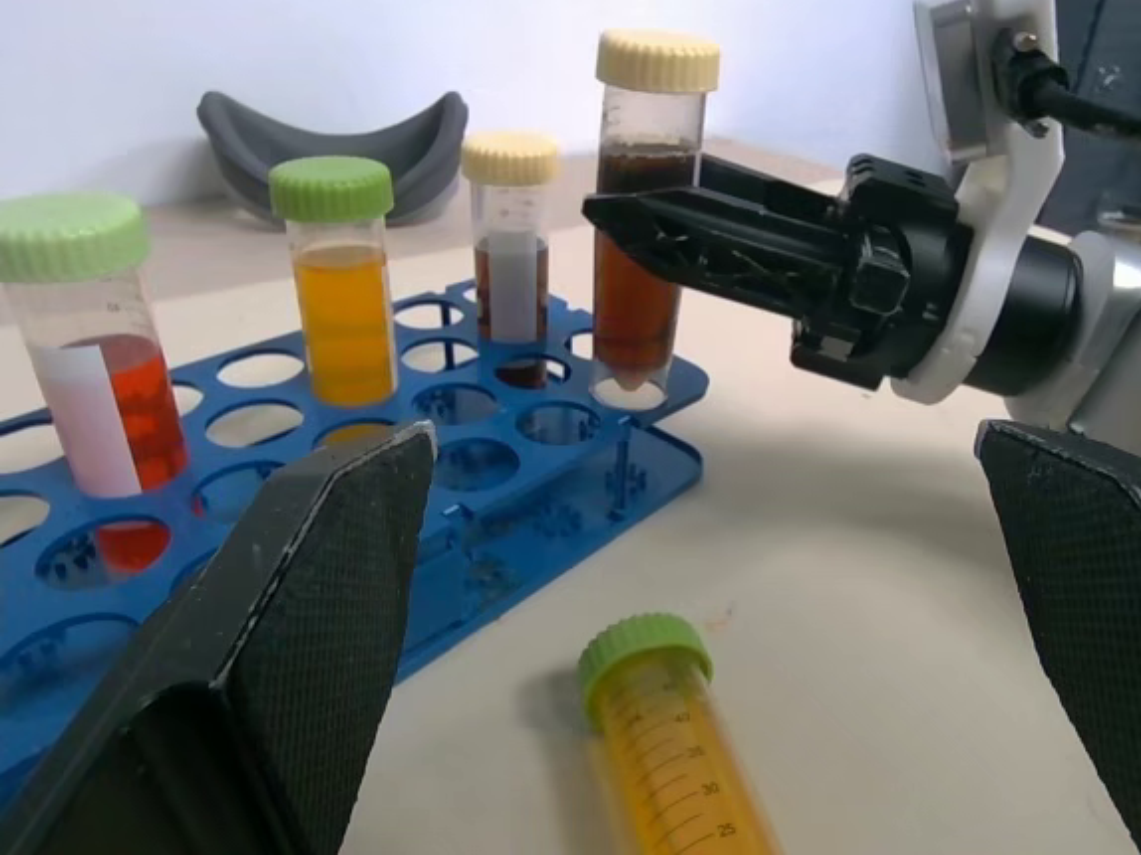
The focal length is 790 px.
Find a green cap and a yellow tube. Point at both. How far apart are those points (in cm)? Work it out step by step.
Green cap: at (325, 187), depth ≈ 22.6 cm
Yellow tube: at (682, 794), depth ≈ 16.8 cm
Offset in the image plane ≈ 17.7 cm
Depth offset = 22.6 - 16.8 = 5.8 cm
Straight-line distance = √(offset in the image plane² + depth offset²) = √(17.7² + 5.8²) = 18.6 cm
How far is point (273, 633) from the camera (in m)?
0.06
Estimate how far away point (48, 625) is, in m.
0.17
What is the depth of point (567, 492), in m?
0.27
